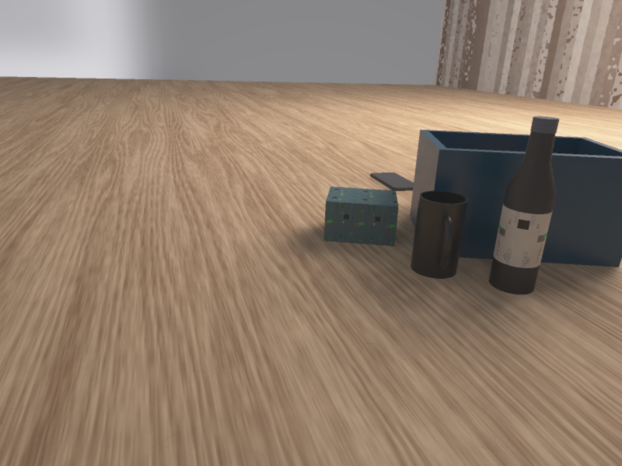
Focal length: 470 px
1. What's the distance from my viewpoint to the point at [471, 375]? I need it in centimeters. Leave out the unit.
46.8
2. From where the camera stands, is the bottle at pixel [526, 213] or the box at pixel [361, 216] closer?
bottle
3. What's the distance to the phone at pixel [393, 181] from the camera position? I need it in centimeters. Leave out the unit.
115.7
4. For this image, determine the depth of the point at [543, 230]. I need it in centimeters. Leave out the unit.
60.5
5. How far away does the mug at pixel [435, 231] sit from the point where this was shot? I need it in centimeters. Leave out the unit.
64.9
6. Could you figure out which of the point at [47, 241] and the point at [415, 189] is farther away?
point at [415, 189]
